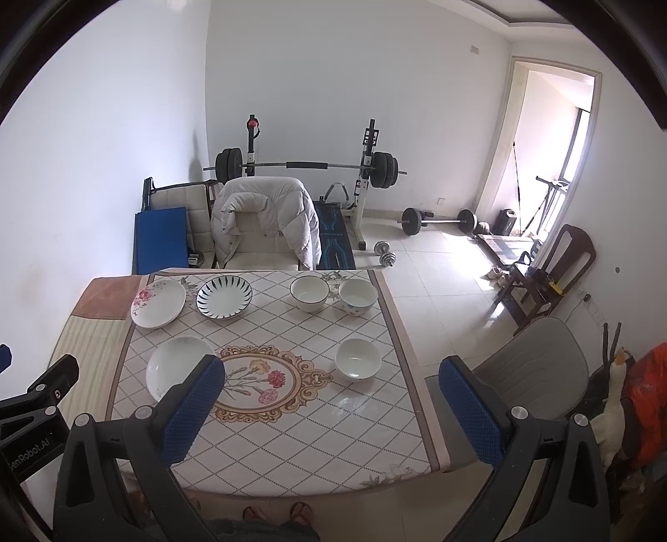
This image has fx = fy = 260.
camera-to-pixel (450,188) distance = 2.57 metres
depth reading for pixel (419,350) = 1.55 metres
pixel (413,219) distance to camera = 2.43 metres
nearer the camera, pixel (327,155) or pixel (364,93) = pixel (364,93)
